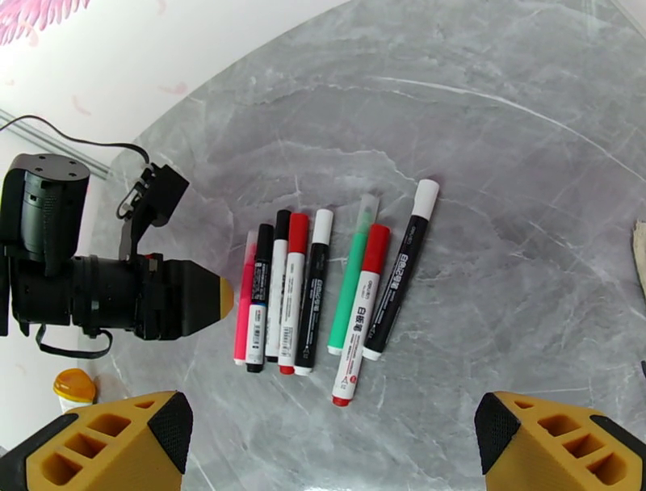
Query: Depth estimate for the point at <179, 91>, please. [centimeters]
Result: about 58.2 centimeters
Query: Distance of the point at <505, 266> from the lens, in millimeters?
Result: about 223 millimeters
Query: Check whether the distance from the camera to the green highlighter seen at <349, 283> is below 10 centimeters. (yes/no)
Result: no
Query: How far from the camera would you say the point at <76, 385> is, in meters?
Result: about 0.448 meters
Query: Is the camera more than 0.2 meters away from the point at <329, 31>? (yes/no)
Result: yes
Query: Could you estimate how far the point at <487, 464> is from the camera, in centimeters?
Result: about 7.8 centimeters
